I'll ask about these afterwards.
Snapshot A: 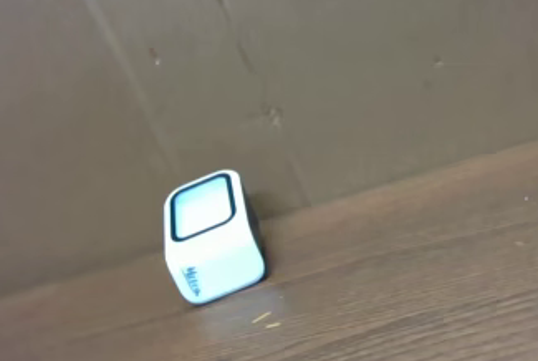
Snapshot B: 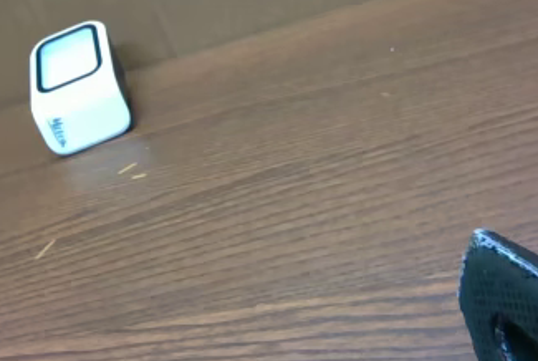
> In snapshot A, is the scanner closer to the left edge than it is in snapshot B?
No
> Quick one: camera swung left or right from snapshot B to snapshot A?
Left
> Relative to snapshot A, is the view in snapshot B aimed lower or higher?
Lower
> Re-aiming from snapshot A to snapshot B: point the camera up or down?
Down
